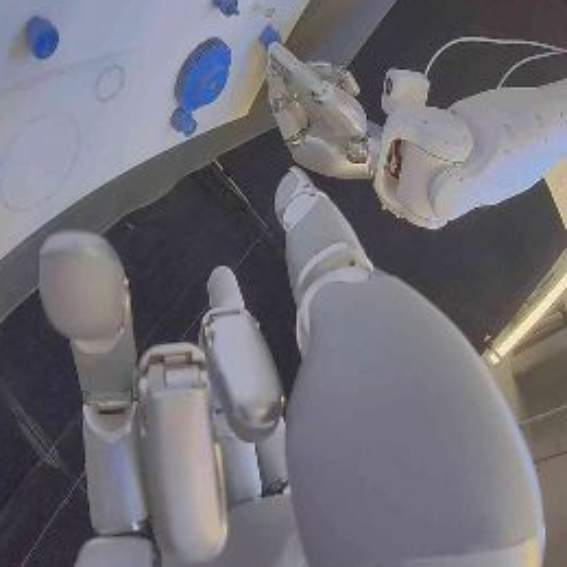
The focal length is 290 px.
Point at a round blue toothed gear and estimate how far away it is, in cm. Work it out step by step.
Pixel: (203, 73)
Endpoints: (186, 110), (221, 39)
Span in pixels = sqrt((221 - 186)**2 + (110 - 39)**2) = 79 px
True span ~ 6.0 cm
Depth = focal length * true span / span in pixels = 290 * 6.0 / 79 = 22.0 cm
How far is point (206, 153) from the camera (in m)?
0.374
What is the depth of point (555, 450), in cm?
215.5
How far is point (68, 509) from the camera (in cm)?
46.8
